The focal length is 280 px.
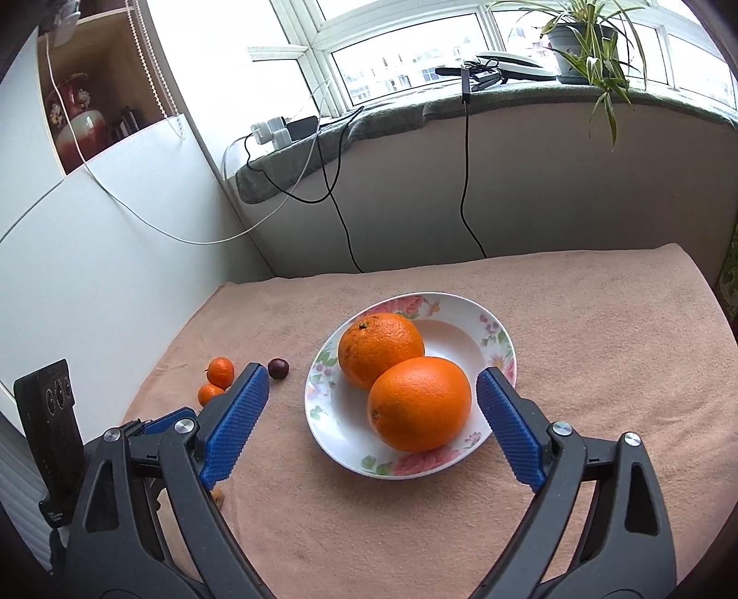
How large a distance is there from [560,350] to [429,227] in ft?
1.037

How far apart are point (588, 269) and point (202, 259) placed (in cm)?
65.7

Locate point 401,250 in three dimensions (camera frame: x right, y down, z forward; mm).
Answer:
(56, -75, 519)

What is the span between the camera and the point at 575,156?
0.310 meters

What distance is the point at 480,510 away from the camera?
136 millimetres

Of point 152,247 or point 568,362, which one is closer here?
point 568,362

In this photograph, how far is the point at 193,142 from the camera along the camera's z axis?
470 millimetres

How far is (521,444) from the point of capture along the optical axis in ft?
0.221

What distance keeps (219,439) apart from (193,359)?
415 millimetres

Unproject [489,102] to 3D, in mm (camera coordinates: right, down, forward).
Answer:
(167, -266, 311)

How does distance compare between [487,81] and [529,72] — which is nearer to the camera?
[487,81]

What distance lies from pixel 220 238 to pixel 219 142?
0.234 m

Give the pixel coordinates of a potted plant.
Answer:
(581, 41)

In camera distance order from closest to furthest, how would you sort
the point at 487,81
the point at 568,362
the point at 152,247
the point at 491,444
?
the point at 491,444, the point at 568,362, the point at 487,81, the point at 152,247

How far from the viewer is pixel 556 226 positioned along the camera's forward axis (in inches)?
15.37

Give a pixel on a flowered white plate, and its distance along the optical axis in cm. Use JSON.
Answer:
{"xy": [461, 332], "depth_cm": 24.6}

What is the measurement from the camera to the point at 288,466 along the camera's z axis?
21.0 centimetres

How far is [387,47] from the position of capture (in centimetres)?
85.2

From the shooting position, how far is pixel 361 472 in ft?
0.543
